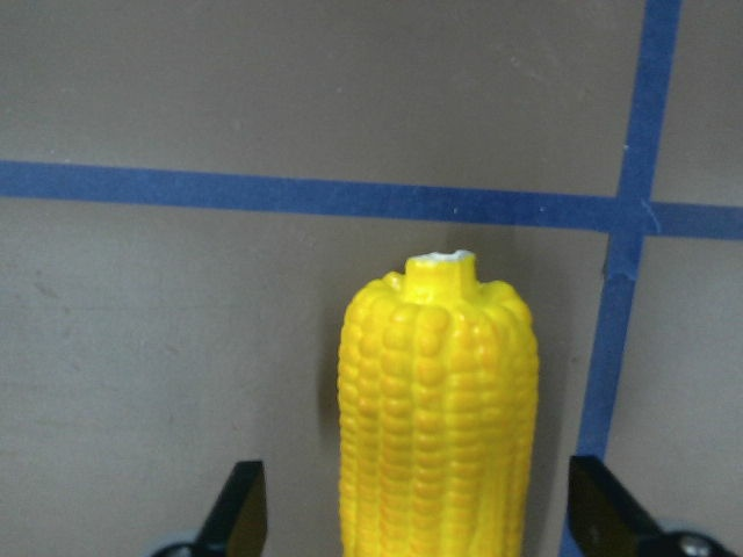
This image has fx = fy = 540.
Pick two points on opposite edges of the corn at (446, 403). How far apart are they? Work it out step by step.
True size ~ 4.8 cm
Opposite edges: (339, 403), (535, 403)
Apparent size = 535 - 339 = 196 px
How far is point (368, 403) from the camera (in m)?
0.125
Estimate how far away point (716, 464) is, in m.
0.176
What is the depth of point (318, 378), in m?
0.165
